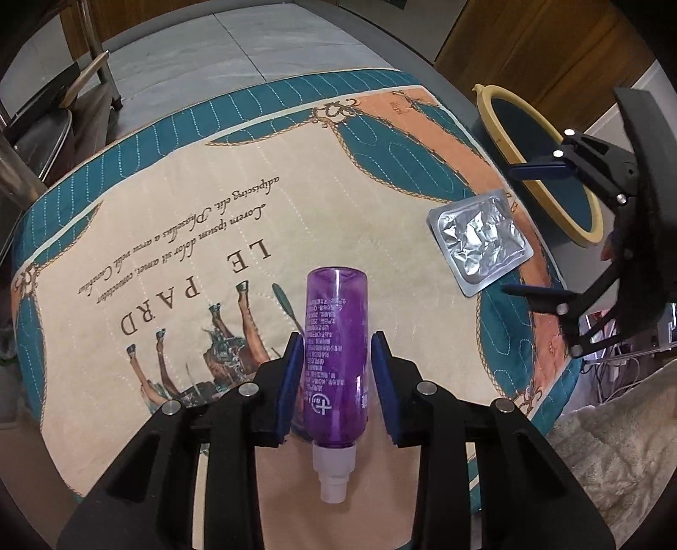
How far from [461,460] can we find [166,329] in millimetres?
153

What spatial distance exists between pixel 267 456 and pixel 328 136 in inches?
8.91

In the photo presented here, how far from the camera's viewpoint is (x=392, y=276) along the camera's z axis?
0.163 meters

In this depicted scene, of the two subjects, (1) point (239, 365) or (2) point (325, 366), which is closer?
(2) point (325, 366)

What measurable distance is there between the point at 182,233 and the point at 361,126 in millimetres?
166

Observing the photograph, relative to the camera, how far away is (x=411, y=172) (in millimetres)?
191

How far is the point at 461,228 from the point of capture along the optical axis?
0.177 metres

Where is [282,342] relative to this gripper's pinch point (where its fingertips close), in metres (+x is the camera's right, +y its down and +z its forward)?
(-0.029, 0.001, 0.010)

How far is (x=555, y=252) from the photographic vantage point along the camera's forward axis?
0.685 feet

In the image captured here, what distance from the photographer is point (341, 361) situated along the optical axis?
0.100m

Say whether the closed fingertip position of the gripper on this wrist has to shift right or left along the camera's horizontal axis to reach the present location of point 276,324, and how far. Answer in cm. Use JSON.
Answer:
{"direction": "left", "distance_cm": 3.3}

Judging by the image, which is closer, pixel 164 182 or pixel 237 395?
pixel 237 395

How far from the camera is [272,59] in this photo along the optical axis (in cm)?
55.5

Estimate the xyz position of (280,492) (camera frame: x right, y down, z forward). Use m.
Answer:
(-0.032, 0.124, 0.111)

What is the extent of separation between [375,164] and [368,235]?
2.50 inches

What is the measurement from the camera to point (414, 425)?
0.212 feet

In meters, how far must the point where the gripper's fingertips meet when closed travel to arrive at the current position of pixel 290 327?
0.029

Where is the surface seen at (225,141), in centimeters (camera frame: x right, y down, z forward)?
(-8.5, -10.6, 16.9)

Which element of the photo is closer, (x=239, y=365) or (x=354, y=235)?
(x=239, y=365)

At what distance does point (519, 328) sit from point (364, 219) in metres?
0.152

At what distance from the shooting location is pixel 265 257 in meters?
0.152

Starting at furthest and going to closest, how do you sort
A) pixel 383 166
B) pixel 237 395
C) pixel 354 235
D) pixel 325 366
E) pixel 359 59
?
1. pixel 359 59
2. pixel 383 166
3. pixel 354 235
4. pixel 325 366
5. pixel 237 395

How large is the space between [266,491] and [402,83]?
37.7 cm

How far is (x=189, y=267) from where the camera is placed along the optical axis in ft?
0.462

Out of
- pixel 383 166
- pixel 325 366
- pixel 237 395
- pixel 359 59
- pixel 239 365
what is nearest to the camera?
pixel 237 395

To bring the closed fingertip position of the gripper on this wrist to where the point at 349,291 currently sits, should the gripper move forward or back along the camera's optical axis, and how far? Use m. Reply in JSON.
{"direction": "back", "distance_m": 0.022}

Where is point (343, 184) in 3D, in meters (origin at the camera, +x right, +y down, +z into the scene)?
(0.006, -0.067, 0.177)
